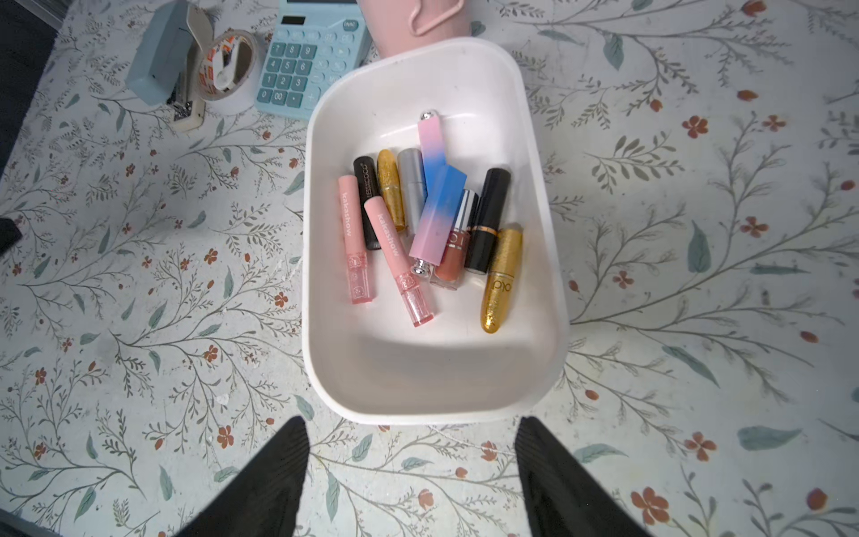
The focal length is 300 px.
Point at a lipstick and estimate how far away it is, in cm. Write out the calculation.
Location: (383, 224)
Edge pixels: (371, 198), (425, 323)
Size in pixels = √((425 − 371)² + (323 − 198)²) = 136 px
Actual size ≈ 10.5 cm
Distance = focal length × actual size / size in pixels = 300 × 10.5 / 136 = 23.2 cm
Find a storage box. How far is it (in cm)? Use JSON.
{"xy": [389, 372], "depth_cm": 24.6}
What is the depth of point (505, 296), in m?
0.224
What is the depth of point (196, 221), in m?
0.342
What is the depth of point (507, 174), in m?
0.240
